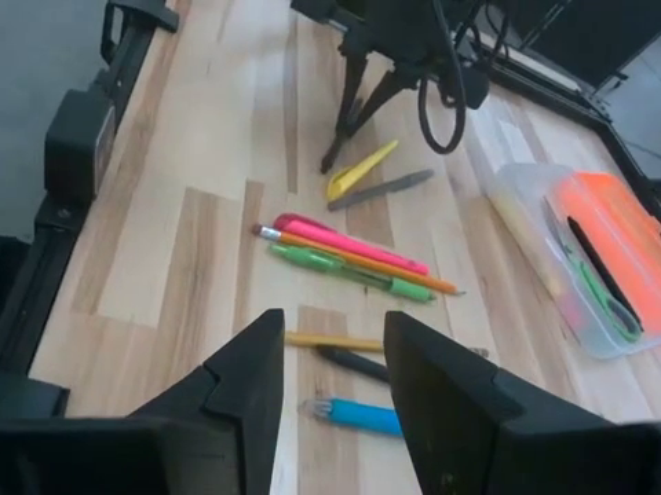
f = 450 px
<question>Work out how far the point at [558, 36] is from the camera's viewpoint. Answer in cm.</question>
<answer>376.9 centimetres</answer>
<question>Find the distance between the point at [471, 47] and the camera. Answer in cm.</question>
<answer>70.3 centimetres</answer>
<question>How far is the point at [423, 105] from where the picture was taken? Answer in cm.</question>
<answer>43.4 centimetres</answer>
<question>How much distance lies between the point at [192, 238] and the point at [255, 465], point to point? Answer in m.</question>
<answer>0.237 metres</answer>
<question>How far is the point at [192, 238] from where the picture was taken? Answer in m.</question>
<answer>0.289 metres</answer>
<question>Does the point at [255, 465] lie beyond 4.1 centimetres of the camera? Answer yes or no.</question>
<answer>Yes</answer>
